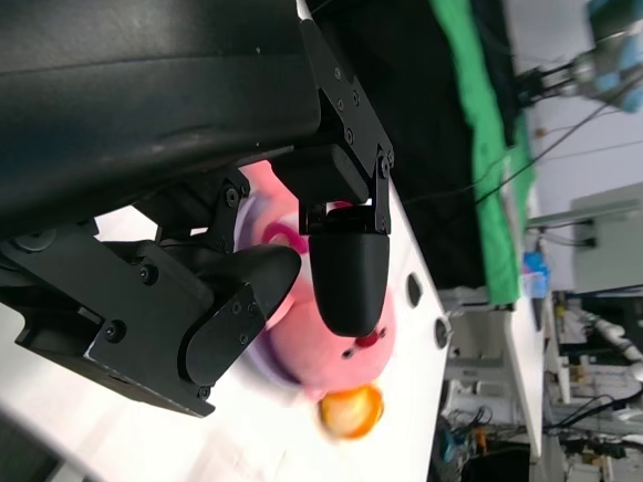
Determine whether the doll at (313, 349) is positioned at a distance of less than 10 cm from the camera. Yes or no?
No
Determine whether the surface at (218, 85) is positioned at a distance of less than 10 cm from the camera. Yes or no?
Yes
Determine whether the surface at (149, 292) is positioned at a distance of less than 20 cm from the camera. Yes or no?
Yes
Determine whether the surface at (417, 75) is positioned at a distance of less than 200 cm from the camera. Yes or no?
Yes
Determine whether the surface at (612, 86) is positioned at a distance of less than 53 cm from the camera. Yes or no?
No
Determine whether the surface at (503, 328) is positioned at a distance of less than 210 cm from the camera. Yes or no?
Yes
